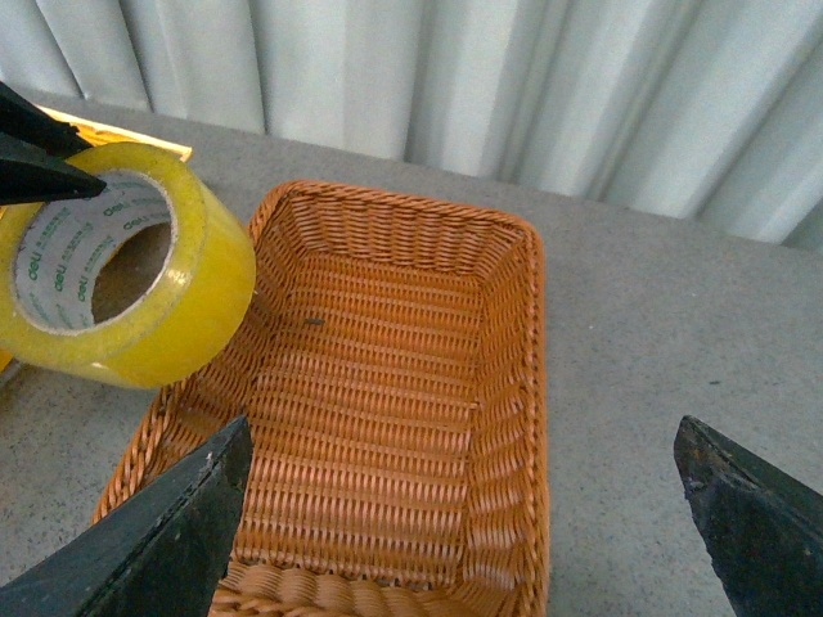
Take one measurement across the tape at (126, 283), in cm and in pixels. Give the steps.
Real size: about 11.4 cm
Edges: (127, 143), (127, 386)
Size in the image = 386 - 143 = 243 px
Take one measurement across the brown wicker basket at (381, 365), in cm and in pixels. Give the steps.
Real size: about 24.4 cm
Edges: (156, 398), (544, 398)
Size in the image = 544 - 156 = 388 px
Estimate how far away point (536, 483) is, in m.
0.30
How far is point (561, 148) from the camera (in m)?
0.58
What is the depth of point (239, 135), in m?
0.61
